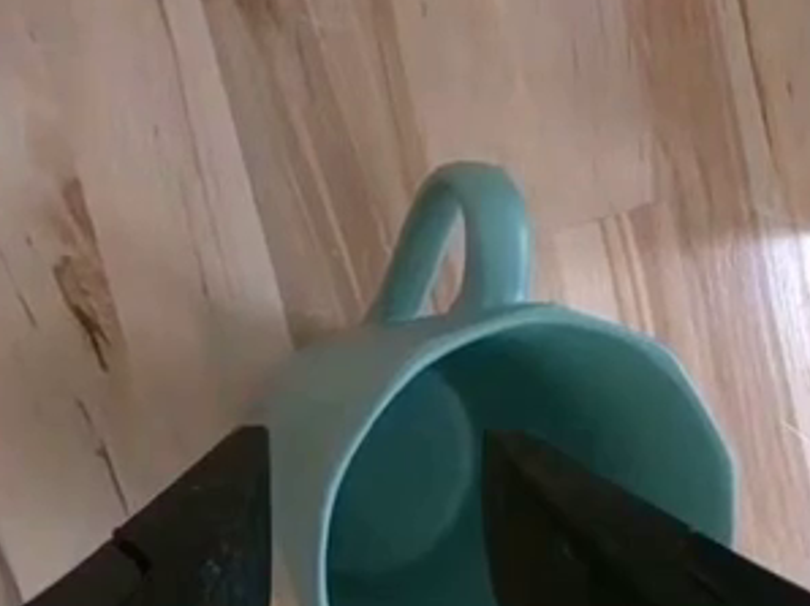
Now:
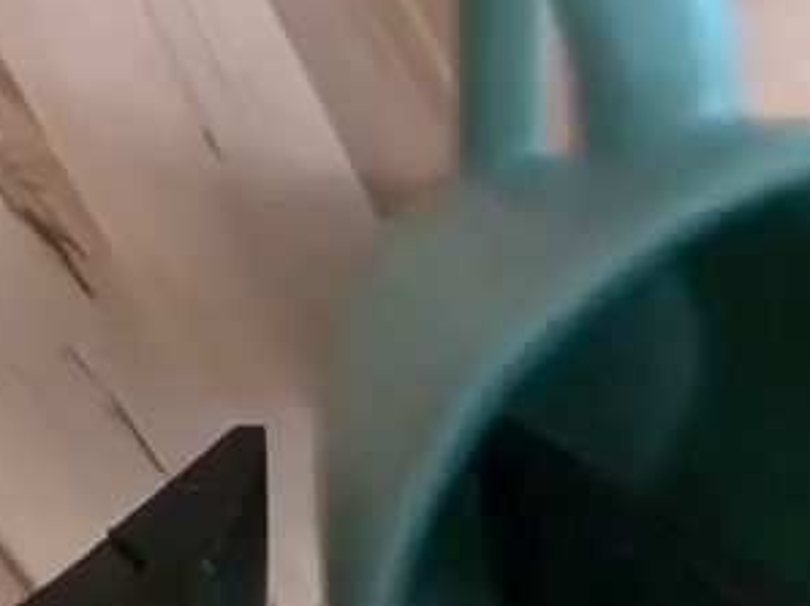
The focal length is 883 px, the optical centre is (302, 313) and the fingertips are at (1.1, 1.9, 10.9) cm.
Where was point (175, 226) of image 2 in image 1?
[169, 332]
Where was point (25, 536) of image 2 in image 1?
[15, 538]
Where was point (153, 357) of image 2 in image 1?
[136, 418]
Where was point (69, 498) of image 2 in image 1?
[54, 513]
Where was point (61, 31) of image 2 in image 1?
[128, 201]
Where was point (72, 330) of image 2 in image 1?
[86, 390]
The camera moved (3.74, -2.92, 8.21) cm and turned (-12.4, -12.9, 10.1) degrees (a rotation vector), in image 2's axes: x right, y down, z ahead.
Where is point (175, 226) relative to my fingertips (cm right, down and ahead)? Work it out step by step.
In image 1: (169, 332)
Lens distortion: small
With the camera's turn undone = (169, 332) rotated by (12.4, 12.9, -10.1) degrees = (356, 145)
Parallax in x = 356 − 175 = 181 px
Pixels from centre = 356 − 302 = 54 px
Depth = (focal length × move right − pixels from centre × move ahead) / parallax = (883 × 3.74 − 54 × 8.21) / 181 = (3302.42 − 443.34) / 181 = 2859.08 / 181 = 15.8 cm
Right of the camera = (x − centre x) × depth / focal length = (175 − 302) × 15.8 / 883 = -2.3 cm
Down from the camera = (y − centre y) × depth / focal length = (226 − 313) × 15.8 / 883 = -1.6 cm
Offset = (right, down, depth) − fingertips = (-2.3, -1.6, 15.8) − (1.1, 1.9, 10.9) = (-3.4, -3.5, 4.9) cm
Between the fingers? no
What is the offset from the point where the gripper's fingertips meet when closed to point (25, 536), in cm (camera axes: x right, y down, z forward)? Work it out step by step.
In image 1: (15, 538)
Lens distortion: small
With the camera's turn undone = (15, 538) rotated by (12.4, 12.9, -10.1) degrees = (253, 364)
Parallax in x = 253 − 25 = 228 px
Pixels from centre = 253 − 302 = -49 px
Depth = (focal length × move right − pixels from centre × move ahead) / parallax = (883 × 3.74 − (-49) × 8.21) / 228 = (3302.42 − (-402.29)) / 228 = 3704.71 / 228 = 16.2 cm
Right of the camera = (x − centre x) × depth / focal length = (25 − 302) × 16.2 / 883 = -5.1 cm
Down from the camera = (y − centre y) × depth / focal length = (536 − 313) × 16.2 / 883 = 4.1 cm
Offset = (right, down, depth) − fingertips = (-5.1, 4.1, 16.2) − (1.1, 1.9, 10.9) = (-6.2, 2.2, 5.3) cm
Between the fingers? no
